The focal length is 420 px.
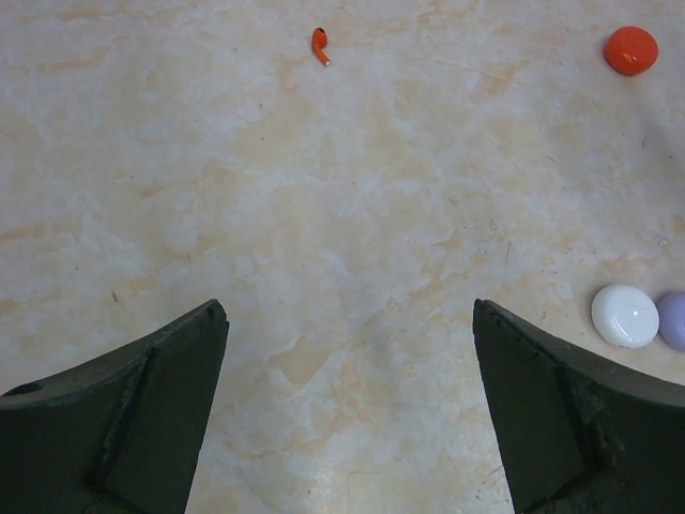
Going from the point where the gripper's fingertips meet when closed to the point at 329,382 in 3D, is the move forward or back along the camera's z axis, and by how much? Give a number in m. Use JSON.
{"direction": "forward", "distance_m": 0.139}

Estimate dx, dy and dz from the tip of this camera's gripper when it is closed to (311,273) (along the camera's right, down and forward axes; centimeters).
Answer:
(-2.8, -0.7, 16.0)

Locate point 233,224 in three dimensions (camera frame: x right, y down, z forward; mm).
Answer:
(-85, -25, 313)

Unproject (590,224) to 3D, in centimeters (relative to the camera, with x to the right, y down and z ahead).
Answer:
(20.7, -2.8, 35.4)

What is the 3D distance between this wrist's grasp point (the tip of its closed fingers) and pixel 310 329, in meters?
0.154

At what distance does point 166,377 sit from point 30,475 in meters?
0.040

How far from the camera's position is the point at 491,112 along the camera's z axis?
0.375 meters

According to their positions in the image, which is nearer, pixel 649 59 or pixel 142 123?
pixel 142 123

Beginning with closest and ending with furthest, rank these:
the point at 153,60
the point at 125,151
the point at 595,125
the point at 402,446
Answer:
the point at 402,446
the point at 125,151
the point at 153,60
the point at 595,125

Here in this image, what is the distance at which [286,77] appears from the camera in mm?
358

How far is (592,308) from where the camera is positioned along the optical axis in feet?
1.057

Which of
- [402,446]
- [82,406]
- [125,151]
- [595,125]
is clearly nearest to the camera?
[82,406]

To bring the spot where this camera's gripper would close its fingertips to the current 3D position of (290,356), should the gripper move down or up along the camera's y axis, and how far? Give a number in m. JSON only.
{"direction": "down", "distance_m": 0.049}

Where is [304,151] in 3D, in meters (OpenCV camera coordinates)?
(-0.035, -0.086, 0.339)

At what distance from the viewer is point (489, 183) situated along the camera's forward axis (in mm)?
353

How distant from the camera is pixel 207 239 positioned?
1.008 ft

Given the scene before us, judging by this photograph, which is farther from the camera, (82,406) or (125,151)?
(125,151)

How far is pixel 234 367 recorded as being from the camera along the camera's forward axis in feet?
0.929

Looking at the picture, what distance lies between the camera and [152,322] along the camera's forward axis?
0.285 meters

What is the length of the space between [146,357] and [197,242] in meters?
0.224

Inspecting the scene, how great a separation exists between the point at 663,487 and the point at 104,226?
33.2 centimetres

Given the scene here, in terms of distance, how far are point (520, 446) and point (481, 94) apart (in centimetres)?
34.5

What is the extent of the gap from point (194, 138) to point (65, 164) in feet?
0.312

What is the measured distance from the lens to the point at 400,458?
0.280 metres

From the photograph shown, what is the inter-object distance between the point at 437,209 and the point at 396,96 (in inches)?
4.34

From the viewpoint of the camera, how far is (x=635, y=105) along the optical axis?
15.79 inches

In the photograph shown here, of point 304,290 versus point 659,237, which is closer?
point 304,290
